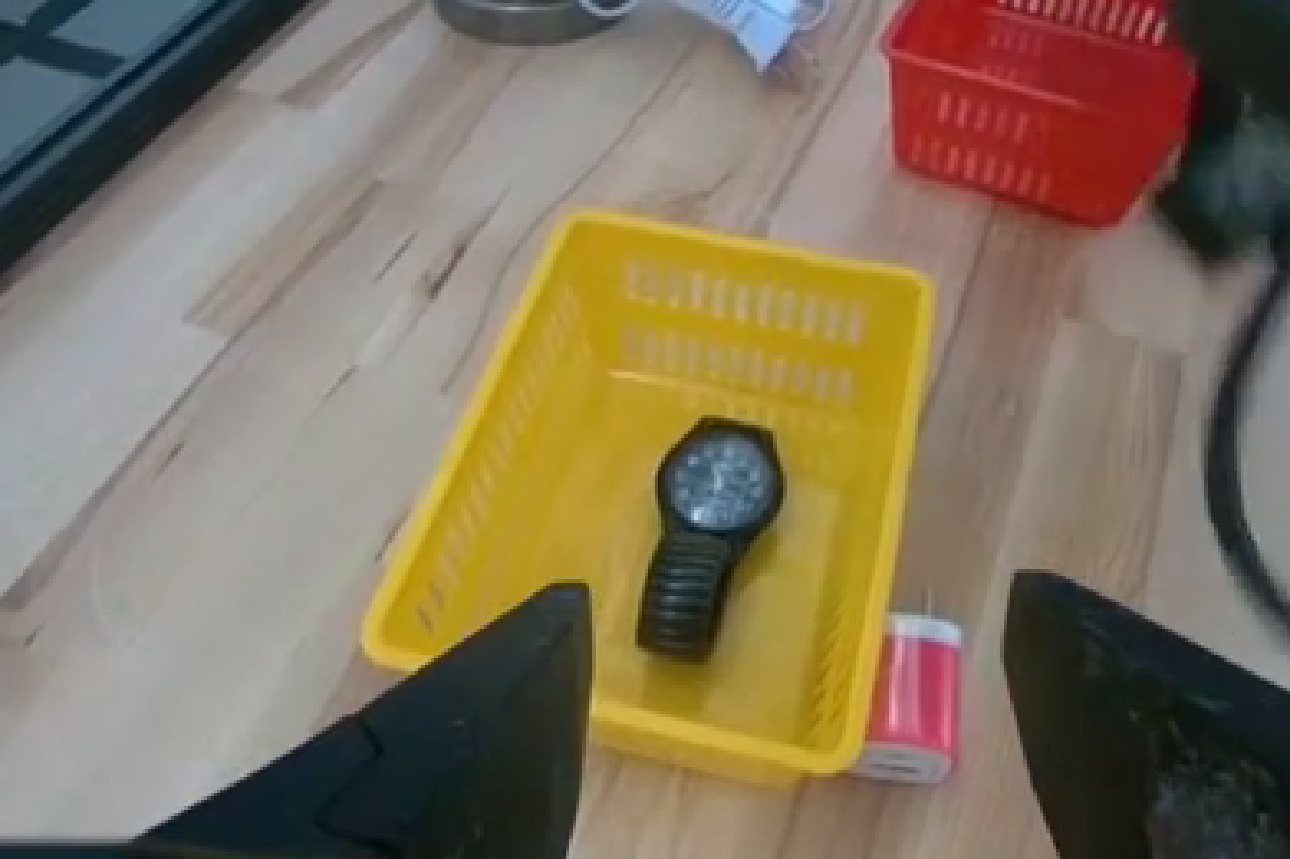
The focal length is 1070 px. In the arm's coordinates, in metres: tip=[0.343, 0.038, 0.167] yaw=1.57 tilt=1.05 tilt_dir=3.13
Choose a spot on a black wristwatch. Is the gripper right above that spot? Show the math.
Black wristwatch: pixel (719, 475)
Spot straight below the gripper: below the picture
Error right in the picture ≈ -0.007 m
Error up in the picture ≈ 0.137 m
Picture right, in the arm's axes = (cos(yaw), sin(yaw)) = (cos(1.57), sin(1.57)) = (0.001, 1.000)
Picture up, in the arm's axes = (-sin(yaw), cos(yaw)) = (-1.000, 0.001)
Move = error right × picture right + error up × picture up = -0.007 × (0.001, 1.000) + 0.137 × (-1.000, 0.001) = (-0.137, -0.007) m
Target = tip + move = (0.343, 0.038) + (-0.137, -0.007) = (0.206, 0.031) m
Distance to move = √((-0.137)² + (-0.007)²) = 0.137 m
Lined up (within 0.02 m)? 0.137 ≥ 0.02, so no
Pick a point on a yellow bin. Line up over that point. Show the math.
Yellow bin: pixel (682, 320)
Spot straight below the gripper: below the picture
Error right in the picture ≈ -0.019 m
Error up in the picture ≈ 0.190 m
Picture right, in the arm's axes = (cos(yaw), sin(yaw)) = (cos(1.57), sin(1.57)) = (0.001, 1.000)
Picture up, in the arm's axes = (-sin(yaw), cos(yaw)) = (-1.000, 0.001)
Move = error right × picture right + error up × picture up = -0.019 × (0.001, 1.000) + 0.190 × (-1.000, 0.001) = (-0.190, -0.019) m
Target = tip + move = (0.343, 0.038) + (-0.190, -0.019) = (0.153, 0.019) m
Distance to move = √((-0.190)² + (-0.019)²) = 0.191 m
Lined up before the move (within 0.02 m)? 0.191 ≥ 0.02, so no
